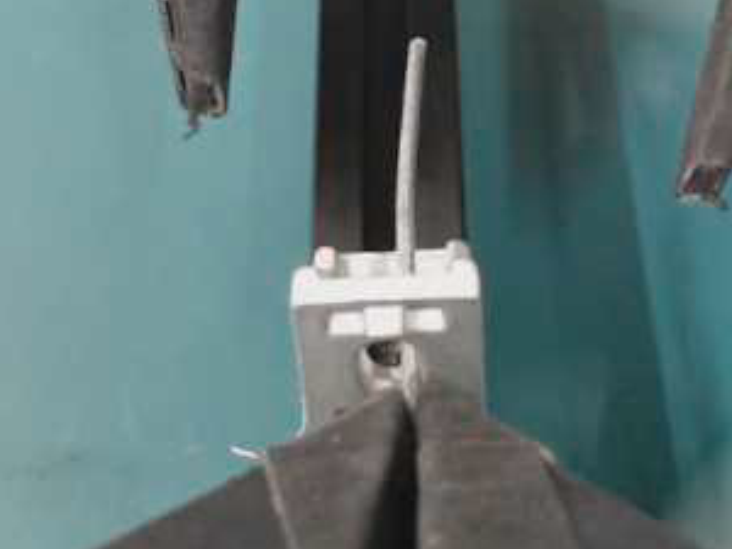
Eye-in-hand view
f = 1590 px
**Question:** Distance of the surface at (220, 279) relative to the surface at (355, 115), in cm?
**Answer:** approximately 4.4 centimetres

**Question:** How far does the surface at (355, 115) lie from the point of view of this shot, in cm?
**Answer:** approximately 21.1 centimetres

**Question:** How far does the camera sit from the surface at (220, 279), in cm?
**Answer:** approximately 24.3 centimetres

